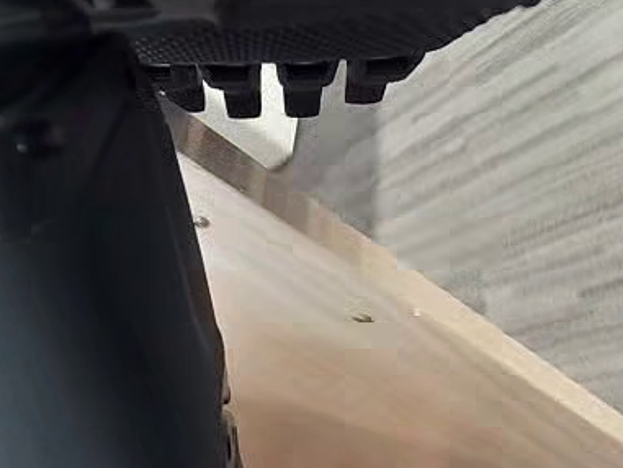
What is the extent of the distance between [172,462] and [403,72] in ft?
0.26

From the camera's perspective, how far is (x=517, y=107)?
106.9 centimetres

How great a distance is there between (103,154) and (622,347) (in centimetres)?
85.4

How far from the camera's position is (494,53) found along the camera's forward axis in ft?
3.91

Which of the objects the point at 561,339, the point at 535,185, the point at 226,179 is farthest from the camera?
the point at 535,185

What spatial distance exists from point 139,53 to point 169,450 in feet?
0.17

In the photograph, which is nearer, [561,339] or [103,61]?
[103,61]

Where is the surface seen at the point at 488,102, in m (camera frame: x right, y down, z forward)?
(0.387, -0.293, 1.135)

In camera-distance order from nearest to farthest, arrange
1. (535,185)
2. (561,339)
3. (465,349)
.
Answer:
(465,349), (561,339), (535,185)

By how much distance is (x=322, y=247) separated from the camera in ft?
0.51

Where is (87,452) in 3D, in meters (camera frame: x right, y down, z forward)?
(-0.027, 0.027, 0.060)

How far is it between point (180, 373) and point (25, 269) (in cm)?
2.4

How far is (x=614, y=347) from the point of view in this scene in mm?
768

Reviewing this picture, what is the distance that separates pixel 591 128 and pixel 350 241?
0.93 m

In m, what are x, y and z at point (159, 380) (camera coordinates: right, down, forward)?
(-0.019, 0.018, 0.061)

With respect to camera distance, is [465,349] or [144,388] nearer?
[144,388]

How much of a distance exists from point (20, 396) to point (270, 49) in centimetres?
5.6

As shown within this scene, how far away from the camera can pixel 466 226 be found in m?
1.03

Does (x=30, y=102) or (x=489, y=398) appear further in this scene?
(x=489, y=398)

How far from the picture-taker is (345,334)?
0.689ft

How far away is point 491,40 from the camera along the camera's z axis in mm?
1225

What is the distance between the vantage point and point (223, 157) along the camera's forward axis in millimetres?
128

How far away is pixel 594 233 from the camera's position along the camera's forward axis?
33.68 inches
